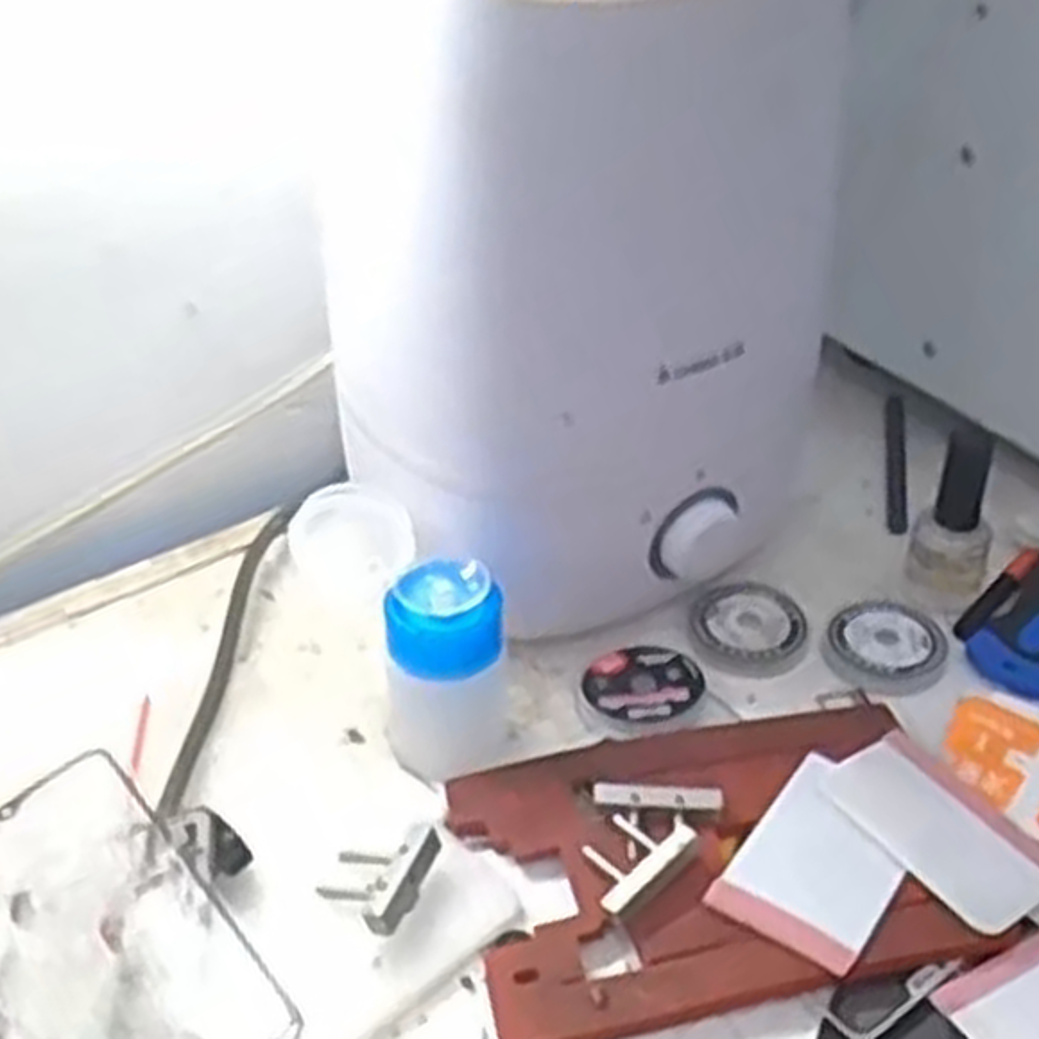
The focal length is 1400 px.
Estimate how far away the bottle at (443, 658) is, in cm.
49.1
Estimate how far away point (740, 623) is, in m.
0.569
